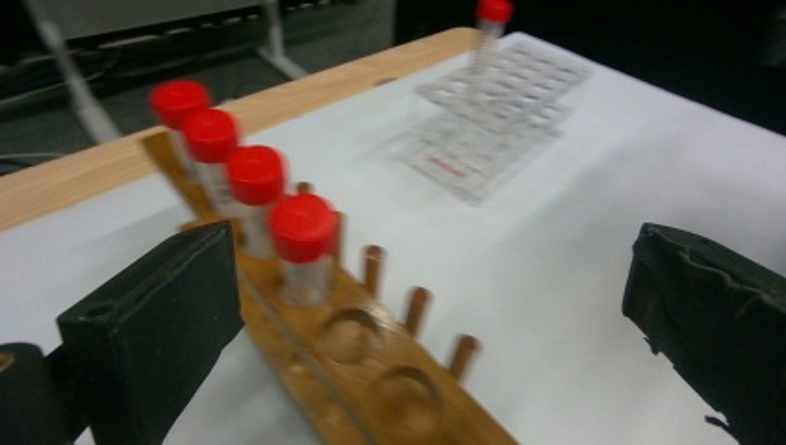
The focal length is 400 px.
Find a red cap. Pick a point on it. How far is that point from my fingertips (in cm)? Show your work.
Where the fingertips would meet: pixel (427, 249), depth ≈ 11.4 cm
Red cap: pixel (304, 219), depth ≈ 12.3 cm
Forward = object depth - fingertip depth = 12.3 - 11.4 = 0.9 cm
Right of the fingertips ≈ -3.7 cm
Down from the fingertips ≈ -0.9 cm
Straight-line distance = √(forward² + right² + down²) = √(0.9² + (-3.7)² + (-0.9)²) = 3.9 cm
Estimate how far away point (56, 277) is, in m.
0.253
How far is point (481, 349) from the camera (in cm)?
24.3
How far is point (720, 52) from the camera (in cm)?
81.2
